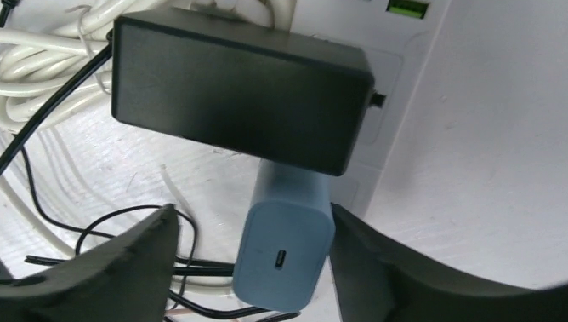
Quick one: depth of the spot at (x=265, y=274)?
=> Roughly 0.115 metres.
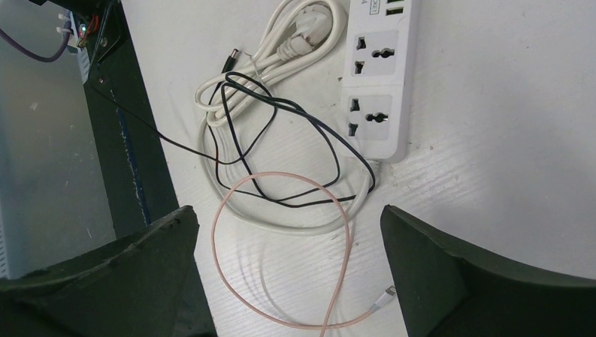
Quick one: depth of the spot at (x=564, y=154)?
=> Roughly 0.207 metres.
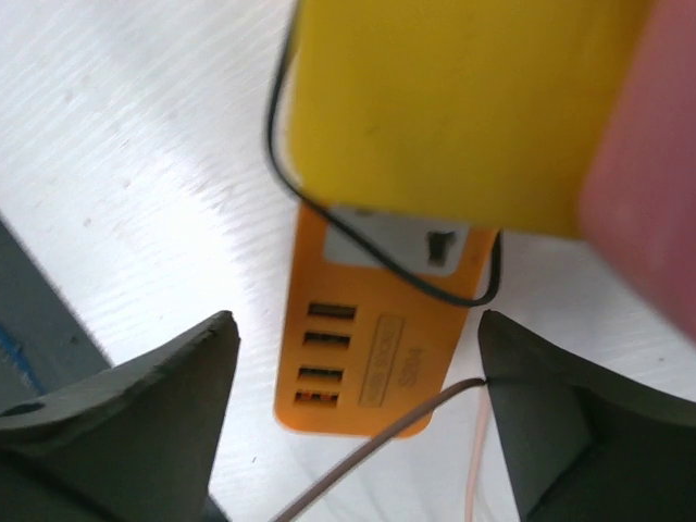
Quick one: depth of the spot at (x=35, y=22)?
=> Roughly 0.150 metres.
